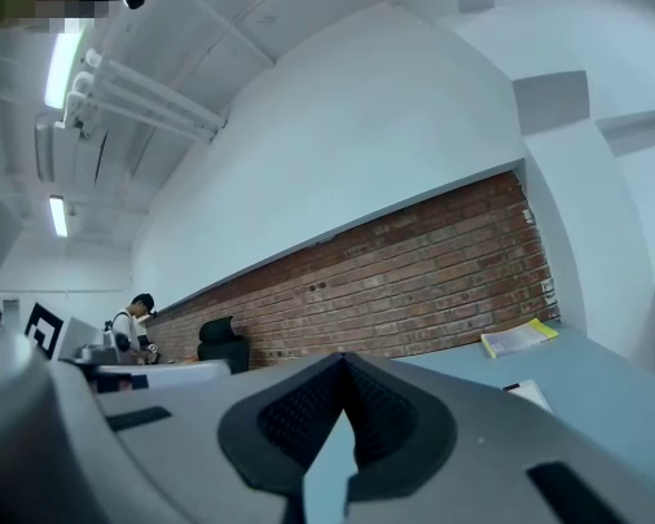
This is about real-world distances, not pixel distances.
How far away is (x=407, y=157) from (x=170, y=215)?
2.610 m

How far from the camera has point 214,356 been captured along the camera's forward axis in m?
1.239

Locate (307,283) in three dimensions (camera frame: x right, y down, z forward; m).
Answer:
(-0.116, 0.126, 1.117)

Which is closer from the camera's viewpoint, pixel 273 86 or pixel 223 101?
pixel 273 86

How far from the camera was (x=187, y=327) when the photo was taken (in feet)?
6.578

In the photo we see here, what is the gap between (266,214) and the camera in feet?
3.649

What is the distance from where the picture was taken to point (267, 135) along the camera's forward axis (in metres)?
1.165

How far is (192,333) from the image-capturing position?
1931 millimetres

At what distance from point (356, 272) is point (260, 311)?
2.488 feet

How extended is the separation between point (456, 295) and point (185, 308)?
256.9cm

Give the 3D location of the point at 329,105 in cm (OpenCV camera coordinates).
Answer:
(-0.7, -87.5, 92.4)

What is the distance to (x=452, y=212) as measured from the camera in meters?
0.738

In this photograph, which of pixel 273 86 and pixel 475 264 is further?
pixel 273 86

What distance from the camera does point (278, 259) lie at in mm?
1234

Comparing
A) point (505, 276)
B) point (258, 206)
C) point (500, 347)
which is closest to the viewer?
point (500, 347)

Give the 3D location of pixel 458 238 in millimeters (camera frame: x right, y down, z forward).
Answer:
(559, -101, 724)

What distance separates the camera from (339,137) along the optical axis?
88.1 centimetres

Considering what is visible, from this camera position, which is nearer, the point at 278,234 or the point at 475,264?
the point at 475,264

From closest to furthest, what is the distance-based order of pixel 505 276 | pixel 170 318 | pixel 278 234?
pixel 505 276 → pixel 278 234 → pixel 170 318

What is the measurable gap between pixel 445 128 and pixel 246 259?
1254mm

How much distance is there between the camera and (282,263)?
3.993ft

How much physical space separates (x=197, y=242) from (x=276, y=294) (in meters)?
0.950

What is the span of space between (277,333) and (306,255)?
0.549 m
